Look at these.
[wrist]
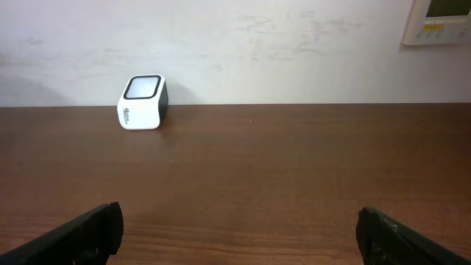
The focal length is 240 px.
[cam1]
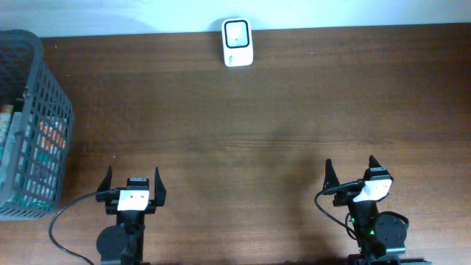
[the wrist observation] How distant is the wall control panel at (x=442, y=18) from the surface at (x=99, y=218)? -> 27.6 inches.
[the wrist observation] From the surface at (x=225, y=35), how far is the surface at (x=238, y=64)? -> 2.9 inches.
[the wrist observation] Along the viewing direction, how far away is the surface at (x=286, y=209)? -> 12.4 inches.
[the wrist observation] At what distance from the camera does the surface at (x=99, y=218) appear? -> 3.3 inches.
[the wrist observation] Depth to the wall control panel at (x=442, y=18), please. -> 19.9 inches.
